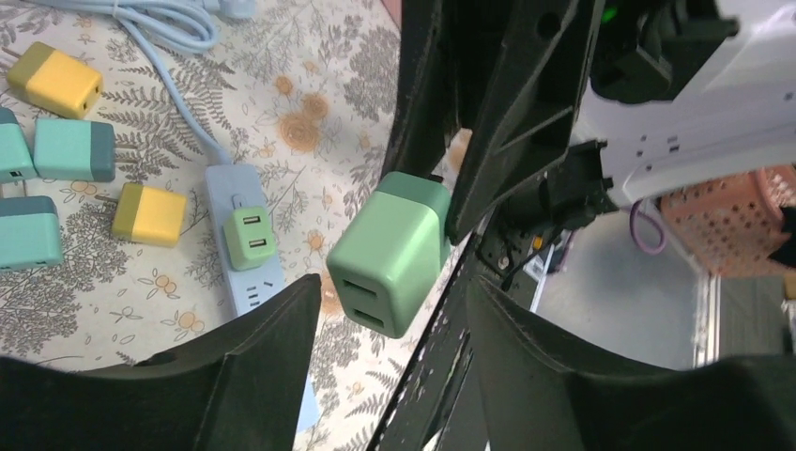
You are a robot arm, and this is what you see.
Give three numbers, x, y, z, in cm: the position of the light blue power strip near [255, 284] relative to the camera, with axes x right, y down, z forward.
(-11.9, 4.5, 33.2)
